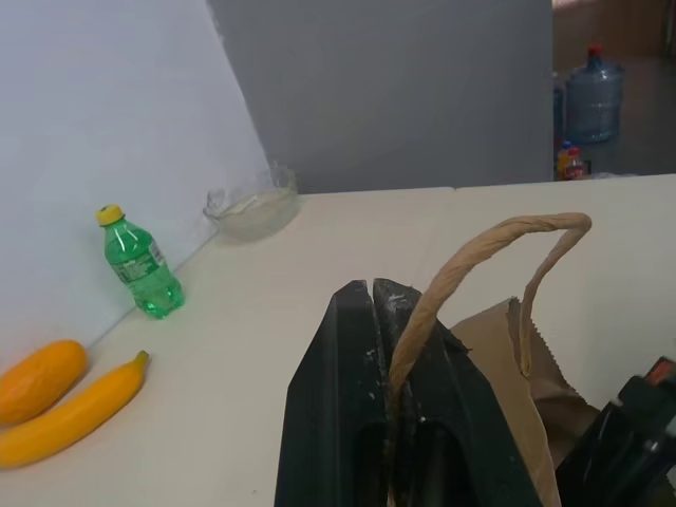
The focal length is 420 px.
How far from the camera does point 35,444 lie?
41.0 cm

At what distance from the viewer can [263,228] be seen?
0.691 m

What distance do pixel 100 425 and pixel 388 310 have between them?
47.8 cm

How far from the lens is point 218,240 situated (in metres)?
0.743

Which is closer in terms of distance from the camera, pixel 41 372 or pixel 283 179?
pixel 41 372

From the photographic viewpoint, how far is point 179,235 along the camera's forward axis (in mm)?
697

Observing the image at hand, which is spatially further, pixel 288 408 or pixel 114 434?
pixel 114 434

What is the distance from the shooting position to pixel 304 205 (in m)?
0.767

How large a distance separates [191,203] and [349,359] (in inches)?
27.86

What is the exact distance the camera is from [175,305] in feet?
1.943

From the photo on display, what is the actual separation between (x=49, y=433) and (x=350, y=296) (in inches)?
18.65

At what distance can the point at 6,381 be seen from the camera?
18.12 inches

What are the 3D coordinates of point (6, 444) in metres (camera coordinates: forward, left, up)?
(0.412, 0.332, -0.192)

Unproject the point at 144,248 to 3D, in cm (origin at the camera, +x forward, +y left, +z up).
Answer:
(54.1, 25.3, 0.6)

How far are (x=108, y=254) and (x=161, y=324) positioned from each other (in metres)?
0.118

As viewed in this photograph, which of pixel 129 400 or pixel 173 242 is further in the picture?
pixel 173 242

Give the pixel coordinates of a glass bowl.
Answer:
[251, 204]

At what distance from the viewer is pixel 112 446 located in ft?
1.334
